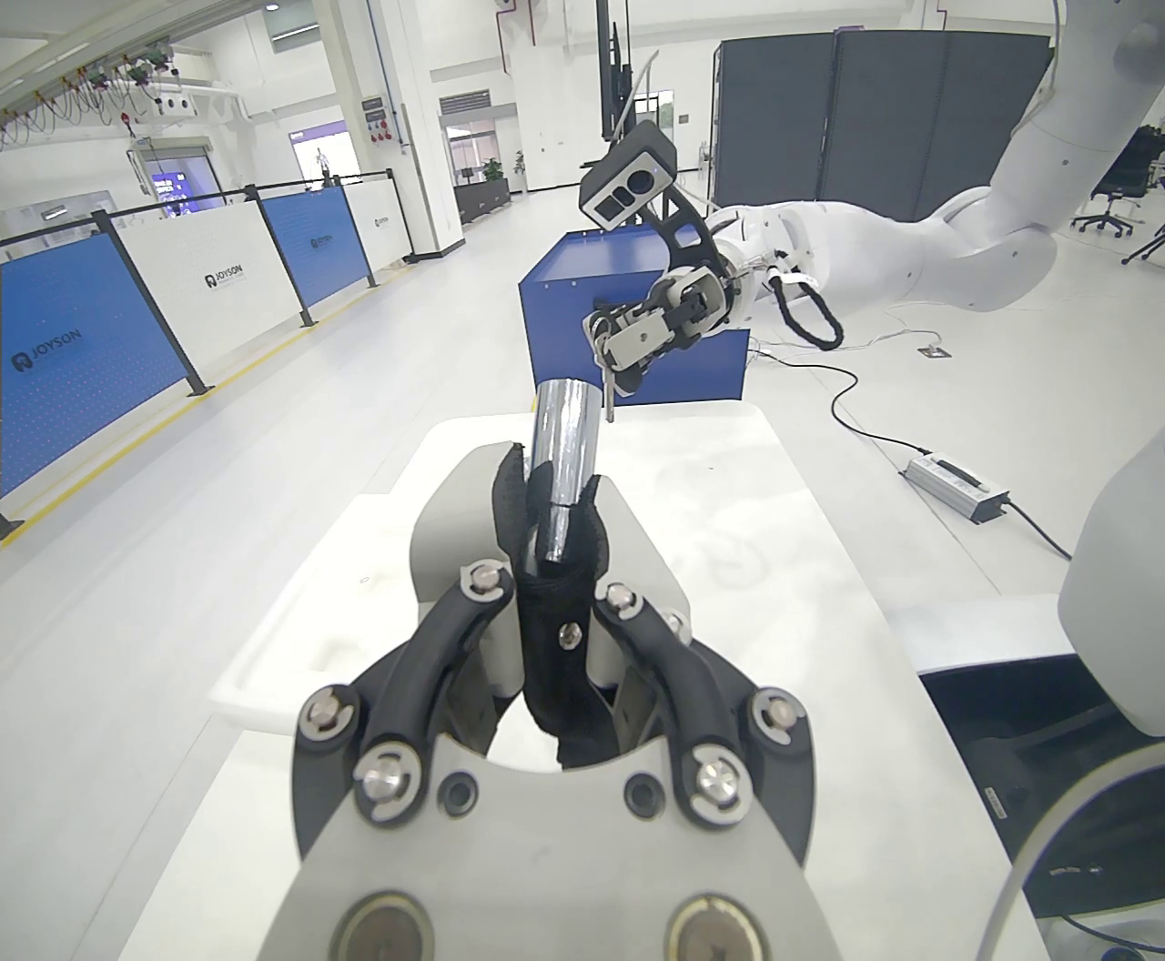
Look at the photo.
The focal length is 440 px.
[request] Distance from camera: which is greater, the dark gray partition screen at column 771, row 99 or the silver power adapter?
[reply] The dark gray partition screen.
